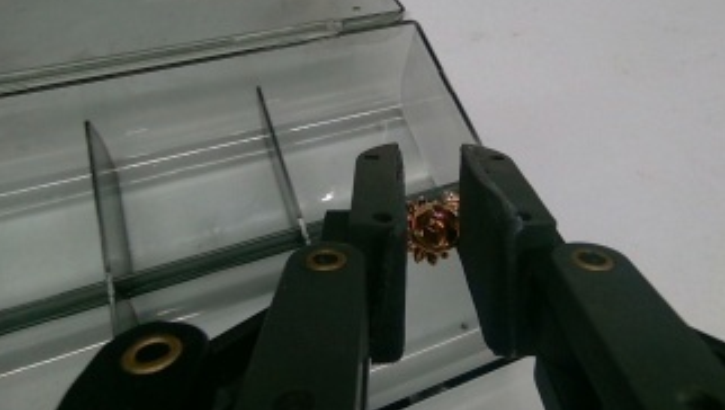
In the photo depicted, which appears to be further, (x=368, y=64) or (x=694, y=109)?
(x=694, y=109)

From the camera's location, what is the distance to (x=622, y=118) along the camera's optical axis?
0.227 meters

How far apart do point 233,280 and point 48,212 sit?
0.233ft

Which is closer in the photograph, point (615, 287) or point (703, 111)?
point (615, 287)

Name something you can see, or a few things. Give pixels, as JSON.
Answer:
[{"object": "open clear divided box", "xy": [188, 206]}, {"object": "small gold-and-red trinket", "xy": [433, 228]}]

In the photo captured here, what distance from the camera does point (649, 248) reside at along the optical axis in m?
0.199

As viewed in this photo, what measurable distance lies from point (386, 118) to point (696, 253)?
0.478 ft

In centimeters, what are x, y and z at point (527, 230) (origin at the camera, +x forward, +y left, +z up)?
(7.6, -2.6, -0.4)

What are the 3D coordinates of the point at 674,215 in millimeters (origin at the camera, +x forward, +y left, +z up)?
(207, -139, -5)

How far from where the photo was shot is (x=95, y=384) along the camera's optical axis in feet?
0.185

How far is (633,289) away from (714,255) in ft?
0.588

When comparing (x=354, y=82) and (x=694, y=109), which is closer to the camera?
(x=354, y=82)

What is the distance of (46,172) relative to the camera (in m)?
0.187

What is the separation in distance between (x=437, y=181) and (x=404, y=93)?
4.2cm

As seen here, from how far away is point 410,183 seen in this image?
20.1cm

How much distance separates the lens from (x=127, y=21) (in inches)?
8.21

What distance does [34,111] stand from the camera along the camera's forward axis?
16.4 cm

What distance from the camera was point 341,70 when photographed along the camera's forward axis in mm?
198
